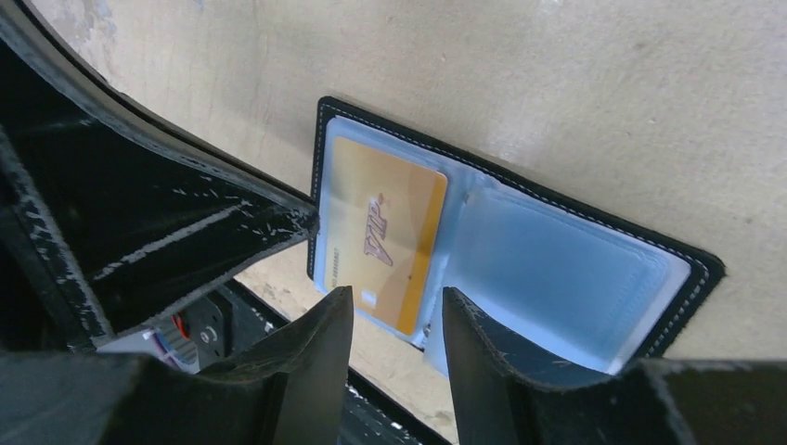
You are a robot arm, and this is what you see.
In order to align with the card holder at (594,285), should the arm translate left or right?
right
distance from fingertips to the tan credit card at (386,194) in millimetres? Leave out the unit.
46
